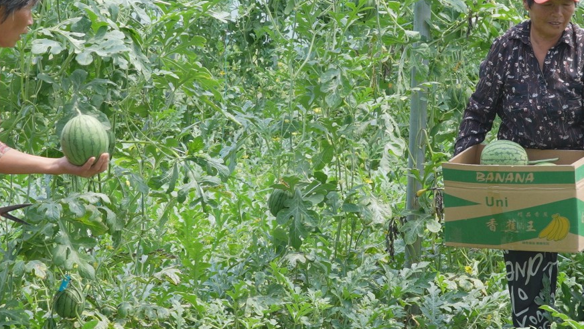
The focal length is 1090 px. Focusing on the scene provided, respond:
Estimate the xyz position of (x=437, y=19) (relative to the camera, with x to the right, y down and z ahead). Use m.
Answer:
(0.57, -0.57, 4.27)

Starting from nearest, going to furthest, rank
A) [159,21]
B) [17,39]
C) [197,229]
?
[17,39] → [159,21] → [197,229]

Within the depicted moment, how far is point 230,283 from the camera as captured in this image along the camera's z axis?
420 centimetres

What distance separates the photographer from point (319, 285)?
4146 mm

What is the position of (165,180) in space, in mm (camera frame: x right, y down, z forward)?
(-423, 53, 3611)

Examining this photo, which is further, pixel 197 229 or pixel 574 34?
pixel 197 229

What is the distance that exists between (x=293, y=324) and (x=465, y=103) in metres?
1.14

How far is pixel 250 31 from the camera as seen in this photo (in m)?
6.27

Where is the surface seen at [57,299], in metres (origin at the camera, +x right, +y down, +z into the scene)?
(-0.74, 0.42, 3.40)

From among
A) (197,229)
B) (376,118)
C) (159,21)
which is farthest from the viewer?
(197,229)

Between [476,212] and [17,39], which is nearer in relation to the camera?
[17,39]

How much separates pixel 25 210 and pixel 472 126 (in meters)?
1.50

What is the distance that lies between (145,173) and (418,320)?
1.20 m

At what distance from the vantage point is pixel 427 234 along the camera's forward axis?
4.44 metres

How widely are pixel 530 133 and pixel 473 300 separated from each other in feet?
2.62

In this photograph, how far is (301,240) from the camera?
4031mm

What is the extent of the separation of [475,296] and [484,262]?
493 mm

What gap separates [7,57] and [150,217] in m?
1.22

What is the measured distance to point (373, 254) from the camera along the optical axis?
4.38 metres

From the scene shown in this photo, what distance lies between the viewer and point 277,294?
4.02m

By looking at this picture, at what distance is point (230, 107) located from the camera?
4.80 m

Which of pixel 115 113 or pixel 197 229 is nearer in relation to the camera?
pixel 115 113

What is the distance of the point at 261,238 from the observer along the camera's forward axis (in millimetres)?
4907
